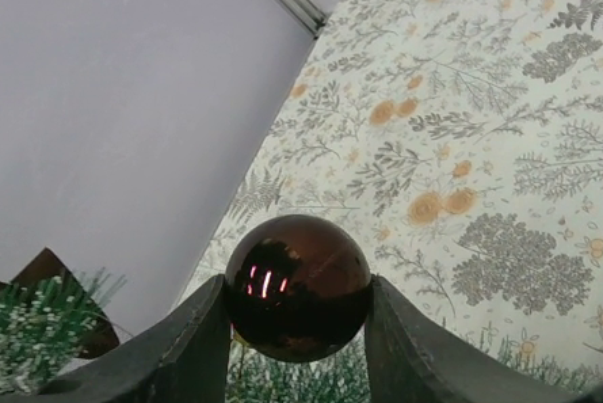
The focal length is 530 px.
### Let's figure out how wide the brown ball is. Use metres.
About 0.036 metres.

